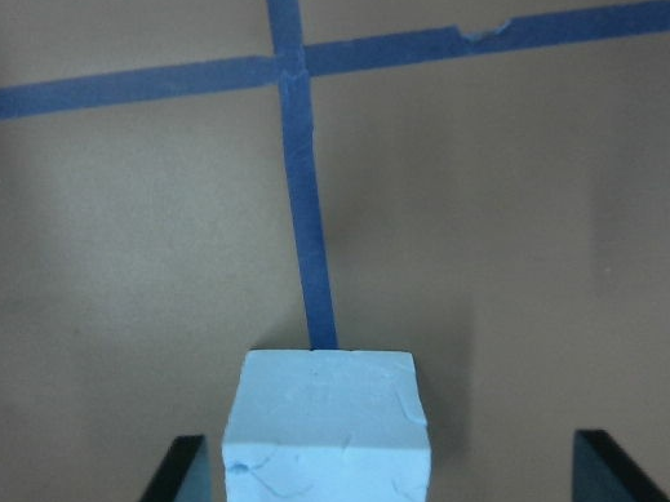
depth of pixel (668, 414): 0.231 m
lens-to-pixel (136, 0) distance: 0.188 m
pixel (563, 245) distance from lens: 0.211 m
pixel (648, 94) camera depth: 0.194 m
